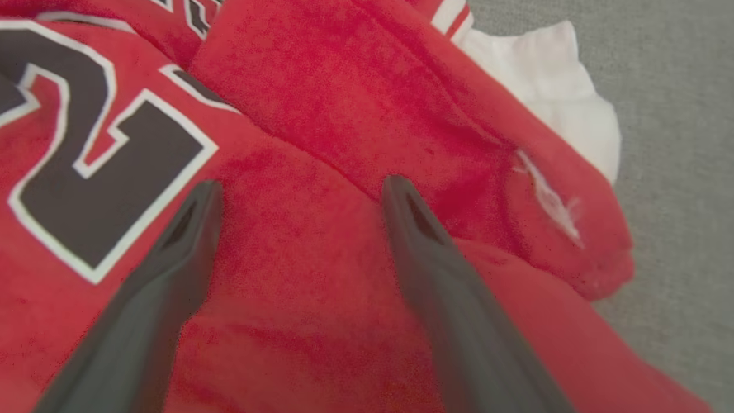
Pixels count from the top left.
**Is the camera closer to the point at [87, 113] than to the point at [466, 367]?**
Nope.

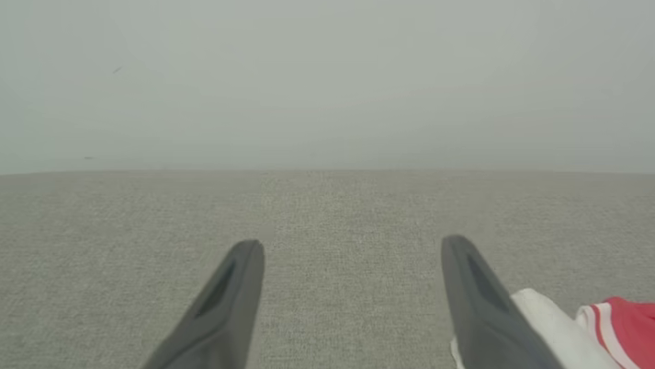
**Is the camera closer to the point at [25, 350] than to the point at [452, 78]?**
Yep.

